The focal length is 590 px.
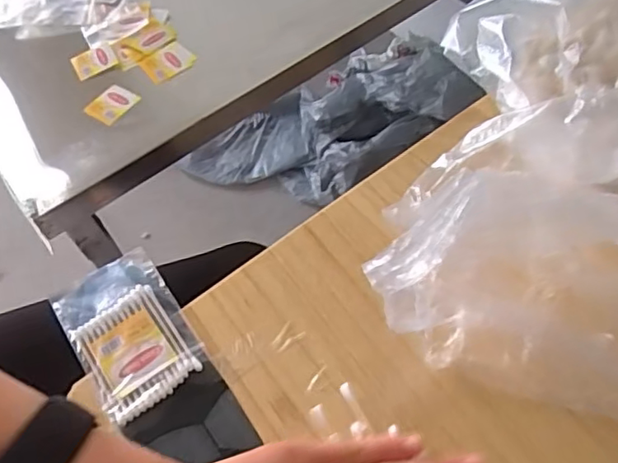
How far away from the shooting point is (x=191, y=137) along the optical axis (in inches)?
22.20

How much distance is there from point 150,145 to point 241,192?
553 millimetres

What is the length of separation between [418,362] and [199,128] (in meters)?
0.327

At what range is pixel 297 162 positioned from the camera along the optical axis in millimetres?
1077

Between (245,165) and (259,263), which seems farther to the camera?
(245,165)

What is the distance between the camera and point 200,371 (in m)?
0.355

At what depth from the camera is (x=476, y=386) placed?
13.02 inches

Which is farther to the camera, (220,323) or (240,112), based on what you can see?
(240,112)

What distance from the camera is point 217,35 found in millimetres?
627

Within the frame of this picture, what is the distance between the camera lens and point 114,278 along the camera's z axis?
1.289ft

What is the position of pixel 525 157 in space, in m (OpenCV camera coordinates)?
(0.126, -0.043, 0.345)

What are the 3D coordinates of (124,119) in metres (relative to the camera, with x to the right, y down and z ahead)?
(-0.175, -0.106, 0.564)

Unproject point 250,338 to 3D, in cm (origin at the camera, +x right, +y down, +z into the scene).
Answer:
(-3.6, 6.6, 36.4)

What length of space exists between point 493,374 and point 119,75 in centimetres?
46.4

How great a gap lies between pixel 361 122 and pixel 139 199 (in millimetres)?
428

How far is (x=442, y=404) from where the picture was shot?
33.0 cm

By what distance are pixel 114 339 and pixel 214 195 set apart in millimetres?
747

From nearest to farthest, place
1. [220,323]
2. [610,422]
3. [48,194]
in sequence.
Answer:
[610,422], [220,323], [48,194]

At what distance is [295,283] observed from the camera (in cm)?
38.3

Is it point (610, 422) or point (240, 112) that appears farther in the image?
point (240, 112)

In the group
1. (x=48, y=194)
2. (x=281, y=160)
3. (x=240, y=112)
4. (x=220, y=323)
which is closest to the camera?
(x=220, y=323)

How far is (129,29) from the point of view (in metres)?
0.627

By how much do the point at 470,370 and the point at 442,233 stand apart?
5.02 inches
